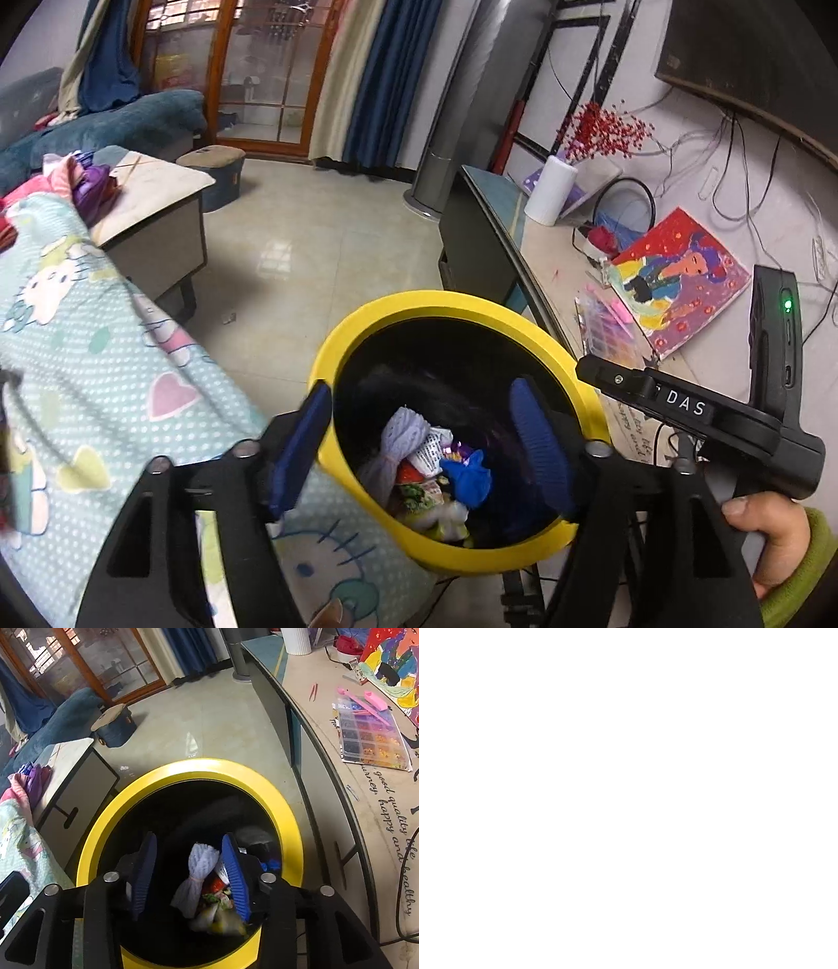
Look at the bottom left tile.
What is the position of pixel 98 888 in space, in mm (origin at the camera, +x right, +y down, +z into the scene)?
(-41, 35, 63)

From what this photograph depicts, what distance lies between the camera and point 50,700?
5.811 ft

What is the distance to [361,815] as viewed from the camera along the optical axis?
224 millimetres

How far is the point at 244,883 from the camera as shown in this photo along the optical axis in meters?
0.076

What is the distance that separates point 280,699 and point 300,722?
10.7cm

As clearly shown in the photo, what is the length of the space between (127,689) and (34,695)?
1301 millimetres

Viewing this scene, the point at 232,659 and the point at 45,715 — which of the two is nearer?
the point at 232,659

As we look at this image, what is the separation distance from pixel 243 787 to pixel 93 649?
2.437 metres

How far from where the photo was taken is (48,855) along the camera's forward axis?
0.239 metres

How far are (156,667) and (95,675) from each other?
0.908 metres

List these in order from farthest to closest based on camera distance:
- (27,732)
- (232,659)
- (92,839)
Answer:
1. (27,732)
2. (232,659)
3. (92,839)

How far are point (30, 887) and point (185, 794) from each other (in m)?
0.264

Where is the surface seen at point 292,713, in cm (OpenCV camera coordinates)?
(22.0, -21.6, 46.7)

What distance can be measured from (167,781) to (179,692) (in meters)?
1.698

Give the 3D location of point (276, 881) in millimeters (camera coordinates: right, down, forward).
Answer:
(28, 34, 75)

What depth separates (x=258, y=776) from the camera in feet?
0.710

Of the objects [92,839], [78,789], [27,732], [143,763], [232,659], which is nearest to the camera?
[92,839]

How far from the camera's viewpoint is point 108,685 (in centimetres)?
194.4

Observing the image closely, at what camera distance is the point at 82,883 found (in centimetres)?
21.2

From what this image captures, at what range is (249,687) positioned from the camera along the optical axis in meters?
1.352

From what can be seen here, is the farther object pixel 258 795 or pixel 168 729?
pixel 168 729

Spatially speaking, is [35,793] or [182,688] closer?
[35,793]

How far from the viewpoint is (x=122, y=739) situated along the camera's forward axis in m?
1.437
